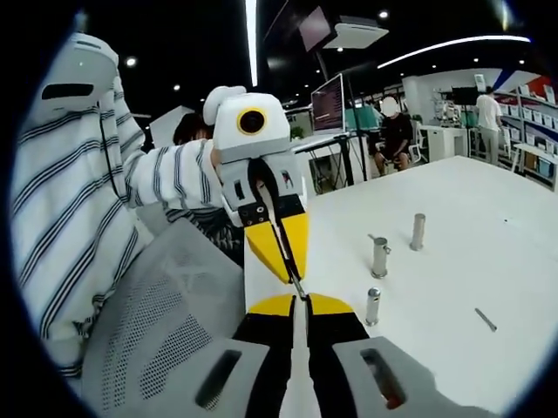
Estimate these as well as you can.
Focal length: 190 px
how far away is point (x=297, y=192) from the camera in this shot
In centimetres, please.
16.0 cm
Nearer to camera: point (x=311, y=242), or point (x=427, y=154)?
point (x=311, y=242)
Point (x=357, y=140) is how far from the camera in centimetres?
192.7 cm
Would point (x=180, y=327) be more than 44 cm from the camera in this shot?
no
